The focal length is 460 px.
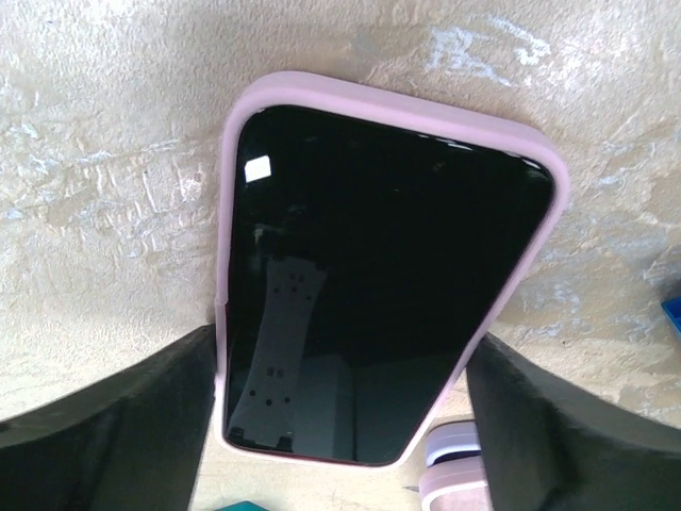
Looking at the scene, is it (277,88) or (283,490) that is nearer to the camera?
(277,88)

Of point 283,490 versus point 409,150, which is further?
point 283,490

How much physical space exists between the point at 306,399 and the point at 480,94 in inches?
4.22

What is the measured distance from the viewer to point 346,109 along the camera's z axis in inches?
3.56

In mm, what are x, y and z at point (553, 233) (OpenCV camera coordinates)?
(56, -6, 117)

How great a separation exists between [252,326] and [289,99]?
67 mm

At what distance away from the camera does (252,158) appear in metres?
0.098

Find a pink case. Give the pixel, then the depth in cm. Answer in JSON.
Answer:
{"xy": [394, 106], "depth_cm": 9.1}

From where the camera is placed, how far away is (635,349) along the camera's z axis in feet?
0.479

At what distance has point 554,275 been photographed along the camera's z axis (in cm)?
12.7

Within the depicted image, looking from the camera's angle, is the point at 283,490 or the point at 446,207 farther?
the point at 283,490

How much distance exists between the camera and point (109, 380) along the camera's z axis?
0.328 feet

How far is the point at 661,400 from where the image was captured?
16.5 cm

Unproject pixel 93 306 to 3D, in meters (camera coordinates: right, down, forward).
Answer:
(-0.077, 0.016, 0.147)

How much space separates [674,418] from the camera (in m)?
0.173

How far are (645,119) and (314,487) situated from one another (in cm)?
21.5

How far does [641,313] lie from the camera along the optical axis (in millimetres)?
135

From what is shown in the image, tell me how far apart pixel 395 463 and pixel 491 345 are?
0.272 ft
